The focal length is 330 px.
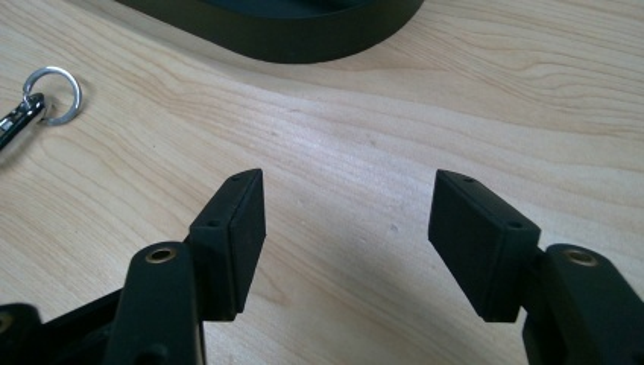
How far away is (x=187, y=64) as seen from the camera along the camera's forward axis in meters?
0.181

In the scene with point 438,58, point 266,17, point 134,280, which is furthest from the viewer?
point 438,58

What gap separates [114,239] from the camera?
147 mm

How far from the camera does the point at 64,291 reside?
0.458ft

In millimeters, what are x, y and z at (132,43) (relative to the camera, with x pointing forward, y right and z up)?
(190, -109, 80)

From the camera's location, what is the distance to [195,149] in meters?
0.160

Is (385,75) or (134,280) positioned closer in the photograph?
(134,280)

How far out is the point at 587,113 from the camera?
0.501ft

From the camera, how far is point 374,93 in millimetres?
165

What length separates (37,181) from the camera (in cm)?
16.1

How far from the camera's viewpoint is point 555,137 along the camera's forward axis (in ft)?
0.489

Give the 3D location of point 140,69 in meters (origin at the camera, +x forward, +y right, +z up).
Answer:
(0.182, -0.100, 0.063)

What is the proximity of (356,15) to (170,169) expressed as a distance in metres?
0.113

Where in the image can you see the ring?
(53,93)

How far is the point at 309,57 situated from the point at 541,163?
120mm

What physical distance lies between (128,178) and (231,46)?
8.6cm

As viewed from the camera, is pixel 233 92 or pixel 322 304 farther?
pixel 233 92
